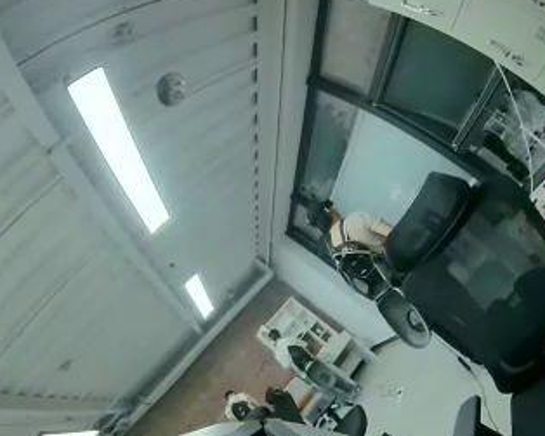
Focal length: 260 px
Prompt: Work out which of the spot at pixel (184, 407) and the spot at pixel (469, 172) is closer to the camera.
Response: the spot at pixel (469, 172)

Prompt: distance from the spot at pixel (183, 85) to the spot at pixel (341, 297)?
Response: 3.76 metres

Prompt: Nearer to camera: the spot at pixel (183, 85), or the spot at pixel (462, 188)?
Response: the spot at pixel (462, 188)

Prompt: the depth at the spot at pixel (80, 341)?
Response: 2.15 metres

Prompt: Of the spot at pixel (287, 112) and the spot at pixel (341, 297), which has the smaller depth?
Response: the spot at pixel (287, 112)

